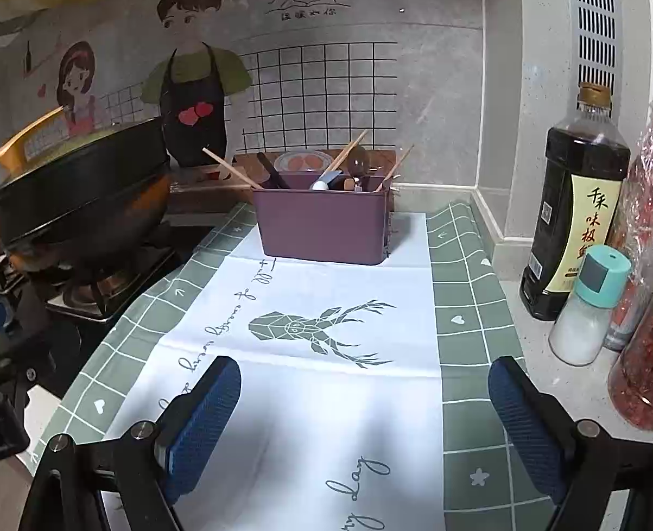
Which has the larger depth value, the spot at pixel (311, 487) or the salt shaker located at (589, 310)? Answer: salt shaker located at (589, 310)
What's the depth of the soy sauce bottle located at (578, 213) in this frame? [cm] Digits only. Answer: 25.2
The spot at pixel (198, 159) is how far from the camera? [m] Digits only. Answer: 0.636
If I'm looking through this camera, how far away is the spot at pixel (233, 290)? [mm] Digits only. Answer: 430
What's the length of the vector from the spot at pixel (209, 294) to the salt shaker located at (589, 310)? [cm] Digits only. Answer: 43.8
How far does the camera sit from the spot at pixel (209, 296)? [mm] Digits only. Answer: 420
